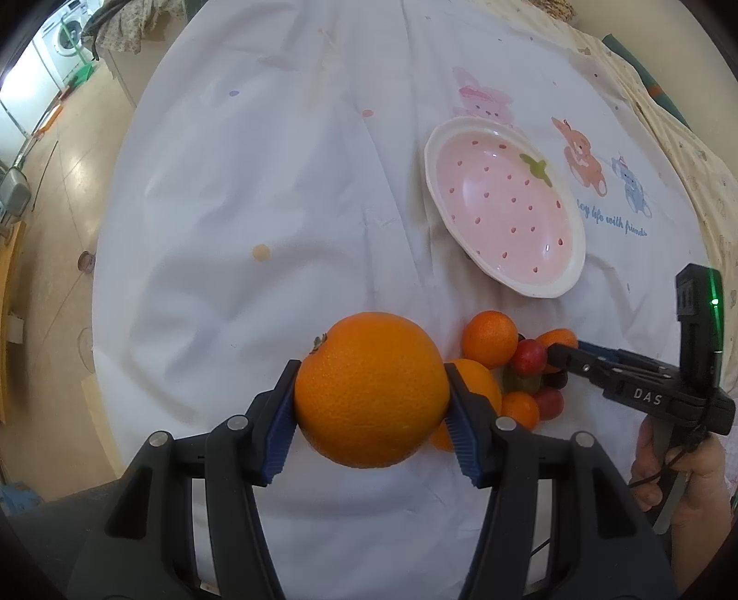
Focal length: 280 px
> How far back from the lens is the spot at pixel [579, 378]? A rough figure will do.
219 mm
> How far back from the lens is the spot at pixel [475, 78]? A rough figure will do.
287 mm
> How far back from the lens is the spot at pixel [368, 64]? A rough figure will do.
241 mm
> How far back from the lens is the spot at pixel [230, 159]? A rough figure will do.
178 mm
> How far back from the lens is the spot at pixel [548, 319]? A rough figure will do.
231 mm
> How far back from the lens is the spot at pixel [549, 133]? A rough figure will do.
292 mm
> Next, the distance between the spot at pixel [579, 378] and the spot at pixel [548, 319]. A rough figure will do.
73 mm
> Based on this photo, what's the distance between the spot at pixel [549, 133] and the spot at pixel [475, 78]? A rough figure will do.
129 mm
